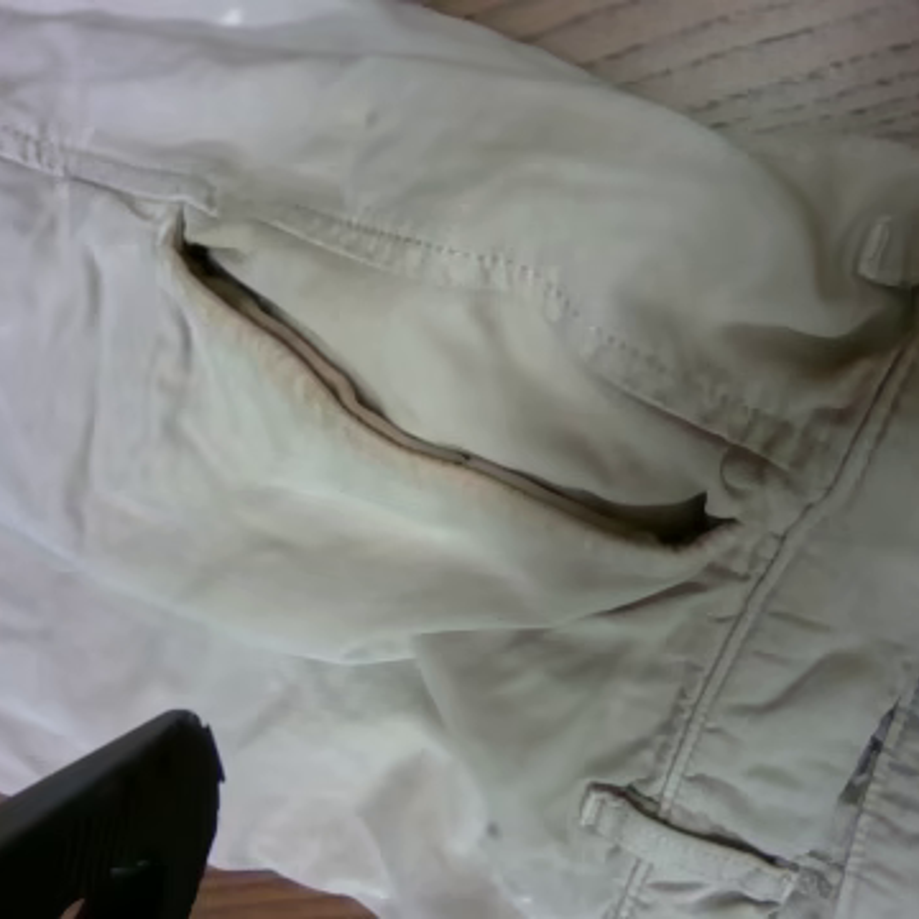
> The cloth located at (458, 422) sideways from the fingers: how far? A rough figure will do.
Left: 3 centimetres.
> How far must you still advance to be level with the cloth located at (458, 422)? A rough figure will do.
Roughly 13 centimetres.
